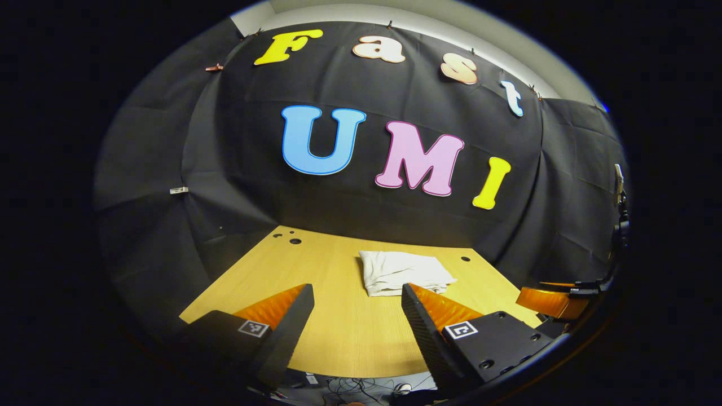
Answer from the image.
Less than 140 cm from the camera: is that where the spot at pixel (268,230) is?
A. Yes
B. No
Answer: A
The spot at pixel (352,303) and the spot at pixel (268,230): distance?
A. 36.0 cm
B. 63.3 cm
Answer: B
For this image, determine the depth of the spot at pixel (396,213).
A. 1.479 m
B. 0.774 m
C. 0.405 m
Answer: B
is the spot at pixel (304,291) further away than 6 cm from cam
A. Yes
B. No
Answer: A
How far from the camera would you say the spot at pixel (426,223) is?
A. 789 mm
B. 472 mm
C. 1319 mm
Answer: A
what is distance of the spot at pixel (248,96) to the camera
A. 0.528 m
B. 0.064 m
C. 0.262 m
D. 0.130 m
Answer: A
